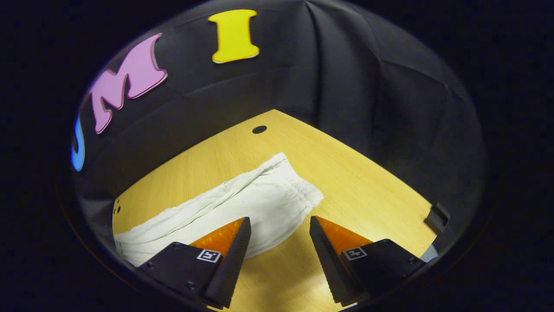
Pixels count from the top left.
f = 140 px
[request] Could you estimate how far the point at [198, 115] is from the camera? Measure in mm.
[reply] Approximately 416 mm.
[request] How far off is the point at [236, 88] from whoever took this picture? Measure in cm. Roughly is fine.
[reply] Approximately 42 cm.
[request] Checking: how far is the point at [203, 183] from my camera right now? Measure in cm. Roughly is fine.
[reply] Approximately 32 cm.
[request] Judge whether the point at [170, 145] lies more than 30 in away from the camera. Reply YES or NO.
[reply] NO.
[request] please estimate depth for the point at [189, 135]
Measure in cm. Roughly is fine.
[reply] Approximately 45 cm.
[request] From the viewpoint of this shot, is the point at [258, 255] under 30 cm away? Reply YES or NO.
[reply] YES.
